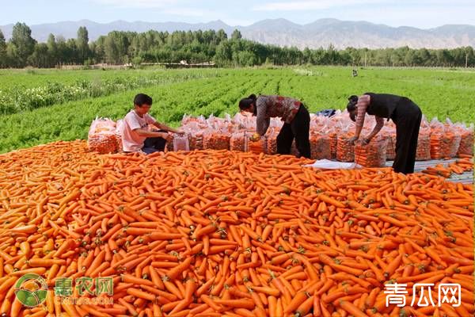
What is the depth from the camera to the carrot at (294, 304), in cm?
279.9
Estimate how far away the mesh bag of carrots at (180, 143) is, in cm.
618.8
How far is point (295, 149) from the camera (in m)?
6.320
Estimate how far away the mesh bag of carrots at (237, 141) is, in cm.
618.8
